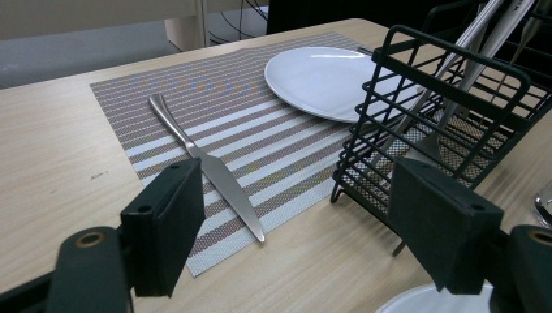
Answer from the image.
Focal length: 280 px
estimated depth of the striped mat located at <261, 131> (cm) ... 31
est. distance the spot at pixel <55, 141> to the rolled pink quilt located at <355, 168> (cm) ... Not visible
